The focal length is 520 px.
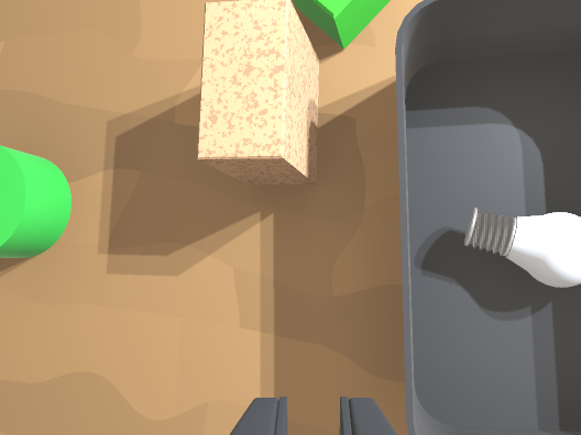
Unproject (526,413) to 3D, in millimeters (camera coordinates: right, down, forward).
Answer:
(99, 82, 212)

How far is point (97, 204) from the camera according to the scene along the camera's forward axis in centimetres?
27.2

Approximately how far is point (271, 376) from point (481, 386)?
0.09 m

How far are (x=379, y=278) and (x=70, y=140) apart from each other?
0.581ft

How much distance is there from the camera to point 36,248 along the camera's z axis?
0.27 meters

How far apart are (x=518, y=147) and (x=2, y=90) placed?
27.2cm

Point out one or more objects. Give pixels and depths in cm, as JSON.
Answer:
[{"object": "bulb", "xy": [540, 244], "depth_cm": 19.2}, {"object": "box", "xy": [259, 92], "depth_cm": 18.9}]

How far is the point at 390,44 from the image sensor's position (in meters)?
0.24

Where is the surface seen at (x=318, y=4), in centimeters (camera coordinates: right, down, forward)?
(1.2, -9.1, 21.9)

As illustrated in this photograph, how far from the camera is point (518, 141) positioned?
0.22 metres

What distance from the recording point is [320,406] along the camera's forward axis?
235 millimetres

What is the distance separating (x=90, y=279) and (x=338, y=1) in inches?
7.13

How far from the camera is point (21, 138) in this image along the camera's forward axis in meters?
0.29

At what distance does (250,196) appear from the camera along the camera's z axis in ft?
0.83

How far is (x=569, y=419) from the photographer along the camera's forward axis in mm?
208
